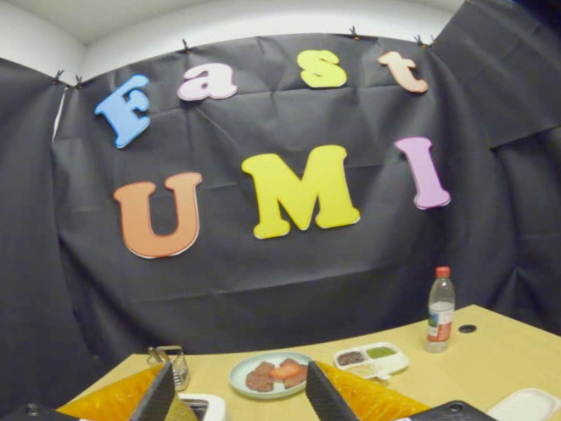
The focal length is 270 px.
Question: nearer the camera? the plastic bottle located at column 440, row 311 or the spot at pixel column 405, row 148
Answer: plastic bottle located at column 440, row 311

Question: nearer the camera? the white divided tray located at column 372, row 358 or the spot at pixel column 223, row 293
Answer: white divided tray located at column 372, row 358

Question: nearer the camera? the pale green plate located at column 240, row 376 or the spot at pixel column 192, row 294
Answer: pale green plate located at column 240, row 376

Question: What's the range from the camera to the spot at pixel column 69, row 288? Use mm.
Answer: 725

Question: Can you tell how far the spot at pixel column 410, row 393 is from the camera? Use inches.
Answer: 14.0

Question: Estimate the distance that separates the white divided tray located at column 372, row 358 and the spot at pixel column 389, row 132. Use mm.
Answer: 871

